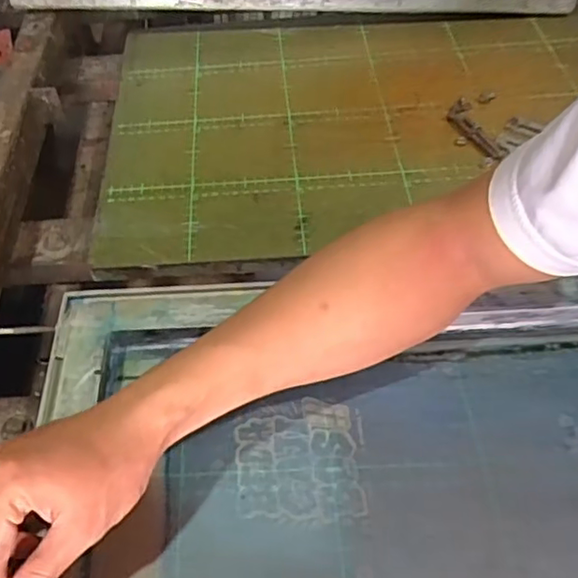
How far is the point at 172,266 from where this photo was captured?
1.723 feet

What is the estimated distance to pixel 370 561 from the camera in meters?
0.380

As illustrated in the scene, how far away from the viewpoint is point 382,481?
0.410 m

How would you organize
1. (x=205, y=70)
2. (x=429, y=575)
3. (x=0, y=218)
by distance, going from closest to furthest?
(x=429, y=575), (x=0, y=218), (x=205, y=70)

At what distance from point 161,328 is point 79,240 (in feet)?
0.523

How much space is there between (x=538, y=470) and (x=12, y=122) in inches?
21.67

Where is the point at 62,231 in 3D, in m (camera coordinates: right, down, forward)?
(-0.222, -0.057, 0.568)

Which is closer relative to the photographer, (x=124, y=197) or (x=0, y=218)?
(x=0, y=218)

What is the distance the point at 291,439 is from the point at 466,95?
424 millimetres

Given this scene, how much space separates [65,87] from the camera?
70.0 centimetres

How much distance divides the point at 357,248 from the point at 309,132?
0.270 metres

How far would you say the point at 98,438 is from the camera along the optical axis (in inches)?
13.12

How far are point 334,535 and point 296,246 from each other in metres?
0.245

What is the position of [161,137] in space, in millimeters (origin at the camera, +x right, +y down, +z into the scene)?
(-138, -164, 633)

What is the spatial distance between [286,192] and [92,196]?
232 mm

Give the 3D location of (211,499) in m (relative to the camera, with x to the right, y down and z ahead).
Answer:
(-0.052, 0.138, 0.397)

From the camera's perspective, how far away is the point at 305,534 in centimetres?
38.6

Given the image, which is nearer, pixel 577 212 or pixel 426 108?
pixel 577 212

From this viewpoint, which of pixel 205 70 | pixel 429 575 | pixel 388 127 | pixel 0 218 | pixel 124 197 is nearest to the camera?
pixel 429 575

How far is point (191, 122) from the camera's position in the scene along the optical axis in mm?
643

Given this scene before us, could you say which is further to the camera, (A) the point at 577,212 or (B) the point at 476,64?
(B) the point at 476,64

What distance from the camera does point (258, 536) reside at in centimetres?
38.4

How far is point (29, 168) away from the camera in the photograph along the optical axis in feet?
1.972
